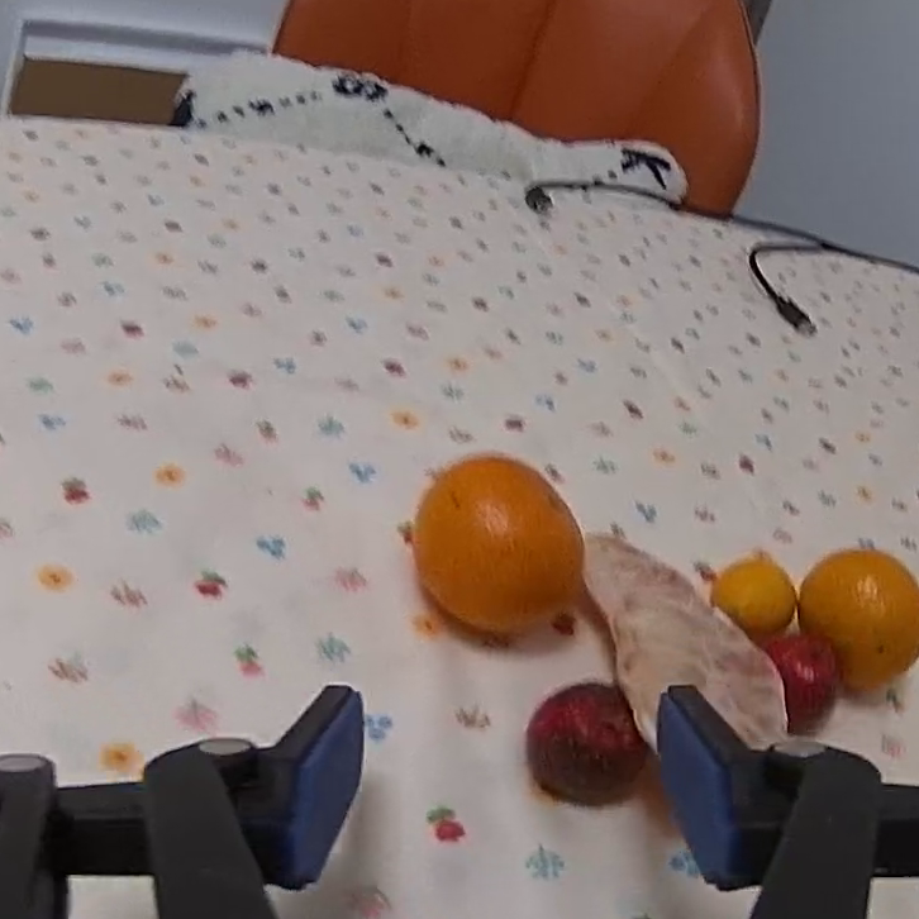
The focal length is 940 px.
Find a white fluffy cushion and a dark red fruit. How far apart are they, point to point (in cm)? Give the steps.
White fluffy cushion: at (424, 127), depth ~ 80.2 cm
Dark red fruit: at (585, 743), depth ~ 18.7 cm
Offset in the image plane ~ 38.6 cm
Depth offset = 80.2 - 18.7 = 61.5 cm
Straight-line distance = sqrt(offset in the image plane**2 + depth offset**2) = sqrt(38.6**2 + 61.5**2) = 72.6 cm
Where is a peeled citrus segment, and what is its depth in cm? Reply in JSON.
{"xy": [684, 639], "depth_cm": 20.7}
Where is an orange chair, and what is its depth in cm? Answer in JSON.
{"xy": [525, 19], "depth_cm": 87.3}
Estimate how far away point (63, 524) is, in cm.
20.8
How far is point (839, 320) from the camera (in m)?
0.499
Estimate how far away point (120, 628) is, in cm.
19.1
